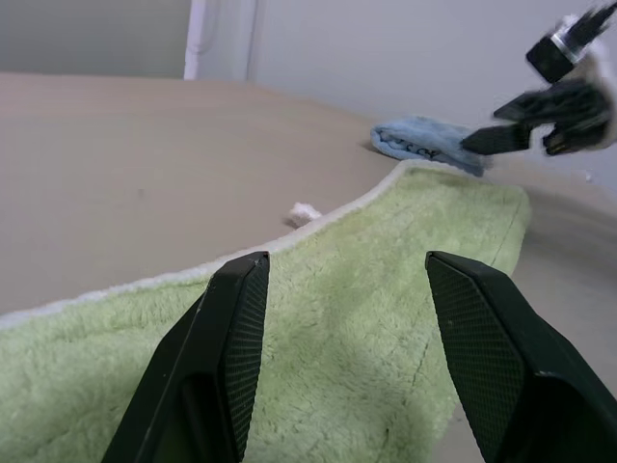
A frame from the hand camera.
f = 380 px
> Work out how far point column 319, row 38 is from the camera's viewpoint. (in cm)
Roughly 82.5 centimetres from the viewpoint.
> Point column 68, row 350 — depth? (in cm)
That's 10.1 centimetres.
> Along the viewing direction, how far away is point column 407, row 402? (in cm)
Roughly 11.8 centimetres from the viewpoint.
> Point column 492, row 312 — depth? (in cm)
Roughly 6.8 centimetres from the viewpoint.
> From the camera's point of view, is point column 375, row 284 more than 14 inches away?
no
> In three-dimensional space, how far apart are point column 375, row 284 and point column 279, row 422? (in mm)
The distance is about 90 millimetres.
